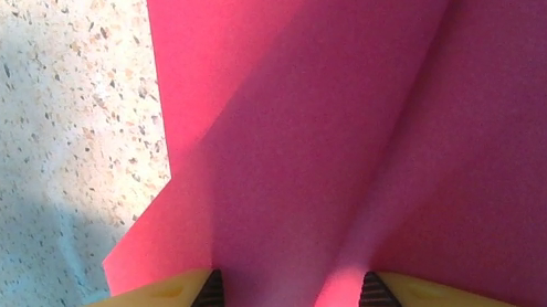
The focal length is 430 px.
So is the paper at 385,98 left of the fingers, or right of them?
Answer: Right
